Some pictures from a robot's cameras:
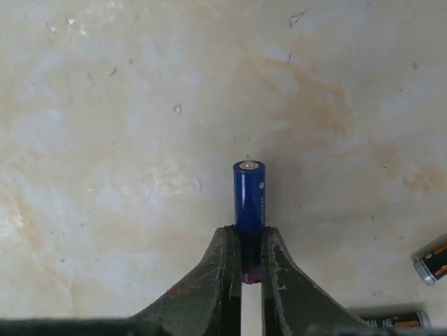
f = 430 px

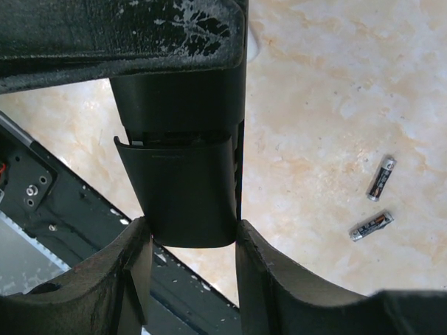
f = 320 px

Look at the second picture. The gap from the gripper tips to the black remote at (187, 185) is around 1.6 inches.
